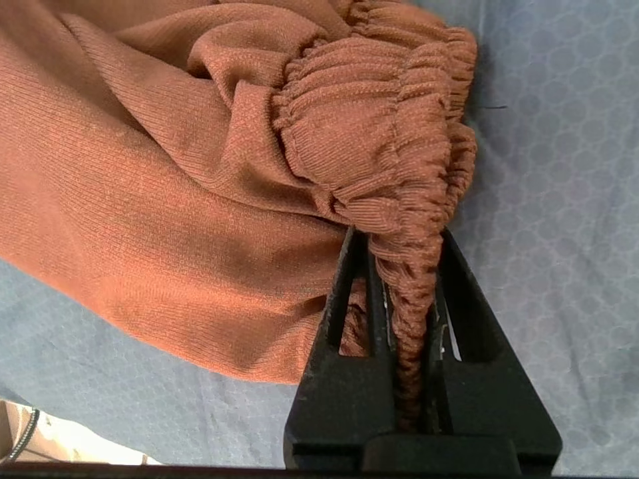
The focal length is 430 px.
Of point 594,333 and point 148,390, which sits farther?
point 148,390

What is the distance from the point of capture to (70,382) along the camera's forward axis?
11.24 inches

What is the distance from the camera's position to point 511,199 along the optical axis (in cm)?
13.1

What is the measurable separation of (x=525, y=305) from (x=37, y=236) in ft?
0.61

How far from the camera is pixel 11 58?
0.15 meters

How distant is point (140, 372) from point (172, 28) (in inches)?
7.36

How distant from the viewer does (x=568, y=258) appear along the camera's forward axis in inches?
5.07

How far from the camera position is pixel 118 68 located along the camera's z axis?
5.61 inches

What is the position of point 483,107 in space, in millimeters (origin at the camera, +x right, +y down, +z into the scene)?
(51, -41, 130)

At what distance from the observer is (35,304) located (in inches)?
10.76

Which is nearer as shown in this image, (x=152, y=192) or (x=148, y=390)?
(x=152, y=192)

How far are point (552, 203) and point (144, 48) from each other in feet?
0.47

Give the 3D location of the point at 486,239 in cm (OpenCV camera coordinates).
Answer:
(5.5, 0.0, 13.7)

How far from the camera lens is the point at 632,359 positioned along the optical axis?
0.13 meters

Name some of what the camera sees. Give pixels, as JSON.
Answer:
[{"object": "gathered waistband", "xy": [384, 132]}]

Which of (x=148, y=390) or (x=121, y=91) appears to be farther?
(x=148, y=390)

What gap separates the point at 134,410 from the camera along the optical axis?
10.47 inches

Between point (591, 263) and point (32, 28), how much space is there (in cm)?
20.2
